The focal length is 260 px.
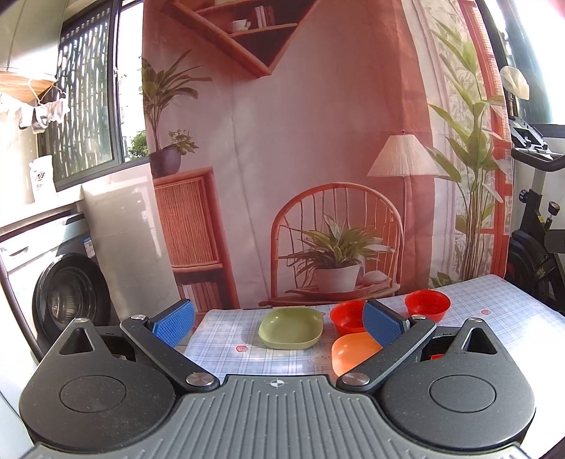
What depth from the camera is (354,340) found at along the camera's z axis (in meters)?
0.53

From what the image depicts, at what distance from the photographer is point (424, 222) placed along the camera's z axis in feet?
2.48

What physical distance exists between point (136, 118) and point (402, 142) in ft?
4.40

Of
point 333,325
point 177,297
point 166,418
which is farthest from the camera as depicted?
point 177,297

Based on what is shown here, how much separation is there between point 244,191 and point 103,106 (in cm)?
134.0

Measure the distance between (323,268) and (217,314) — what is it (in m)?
0.35

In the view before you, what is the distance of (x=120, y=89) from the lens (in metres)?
1.16

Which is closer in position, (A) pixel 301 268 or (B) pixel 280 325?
(B) pixel 280 325

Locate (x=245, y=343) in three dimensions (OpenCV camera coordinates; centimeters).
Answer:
(-7.5, 25.3, 59.9)

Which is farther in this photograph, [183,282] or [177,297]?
[177,297]

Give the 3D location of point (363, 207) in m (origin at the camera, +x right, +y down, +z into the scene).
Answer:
(0.255, -0.091, 0.748)

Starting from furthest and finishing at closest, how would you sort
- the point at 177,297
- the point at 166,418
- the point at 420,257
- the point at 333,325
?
the point at 177,297, the point at 420,257, the point at 333,325, the point at 166,418

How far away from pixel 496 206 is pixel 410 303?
1.825 feet

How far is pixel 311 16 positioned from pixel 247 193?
59.5 cm

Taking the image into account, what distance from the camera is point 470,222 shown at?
0.74 m

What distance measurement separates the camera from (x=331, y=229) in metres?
0.77

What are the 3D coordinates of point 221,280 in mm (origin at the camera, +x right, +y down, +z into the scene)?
(-178, 135, 833)

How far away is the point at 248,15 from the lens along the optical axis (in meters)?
0.59

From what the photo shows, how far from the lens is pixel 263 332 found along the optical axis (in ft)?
1.96

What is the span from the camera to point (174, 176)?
74.3 centimetres

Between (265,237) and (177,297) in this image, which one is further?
(177,297)

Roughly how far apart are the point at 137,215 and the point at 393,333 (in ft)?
4.40

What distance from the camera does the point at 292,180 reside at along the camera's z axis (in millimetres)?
736
